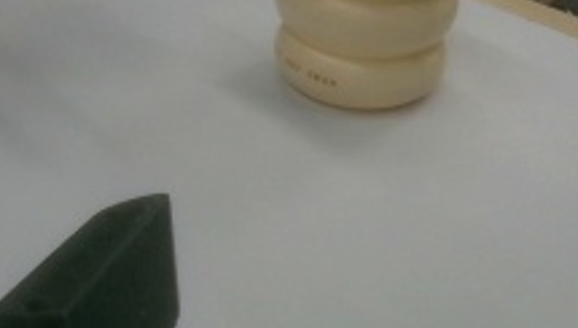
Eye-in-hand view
Along the camera's viewing axis, the spot at (420,192) is 0.276 metres out.
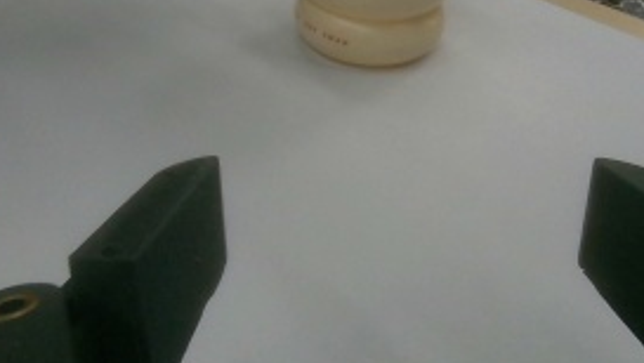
Along the camera's viewing axis, the spot at (300,279) is 0.211 metres out.
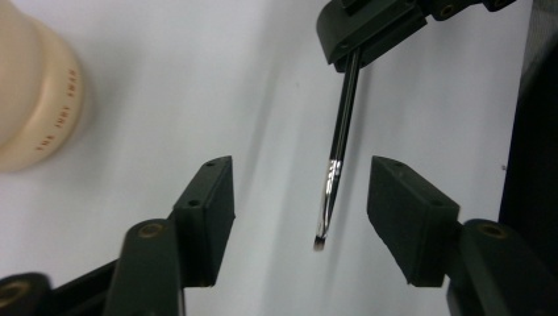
Along the camera's viewing axis, the spot at (378,220) is 0.096 metres out.
